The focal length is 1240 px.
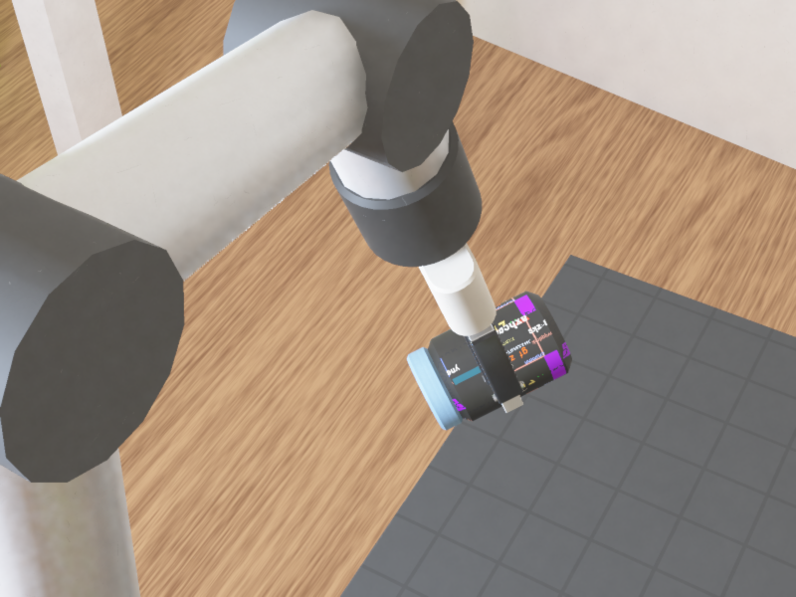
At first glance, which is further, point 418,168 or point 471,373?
point 471,373

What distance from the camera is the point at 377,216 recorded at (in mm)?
607

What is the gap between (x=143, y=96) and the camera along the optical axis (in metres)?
3.016

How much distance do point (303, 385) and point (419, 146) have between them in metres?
1.853

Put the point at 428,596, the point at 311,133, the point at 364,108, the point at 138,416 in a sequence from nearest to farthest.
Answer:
the point at 138,416
the point at 311,133
the point at 364,108
the point at 428,596

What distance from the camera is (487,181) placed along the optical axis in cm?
276.8

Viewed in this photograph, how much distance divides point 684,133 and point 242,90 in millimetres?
2532

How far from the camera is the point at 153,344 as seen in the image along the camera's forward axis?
0.381 m

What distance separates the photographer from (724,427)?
1.148 meters

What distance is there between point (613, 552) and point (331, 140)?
2.194 feet

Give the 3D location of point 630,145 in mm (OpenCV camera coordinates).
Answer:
(533, -350, 2838)

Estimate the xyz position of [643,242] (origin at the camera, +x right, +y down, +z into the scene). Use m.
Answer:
(0.520, -0.119, 2.622)

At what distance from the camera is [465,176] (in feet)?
2.032

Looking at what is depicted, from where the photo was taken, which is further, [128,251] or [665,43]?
[665,43]

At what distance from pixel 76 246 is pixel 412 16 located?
219mm

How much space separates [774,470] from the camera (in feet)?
3.654

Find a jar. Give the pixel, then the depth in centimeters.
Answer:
[462, 376], 78.8 centimeters

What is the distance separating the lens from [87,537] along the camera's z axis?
414 mm
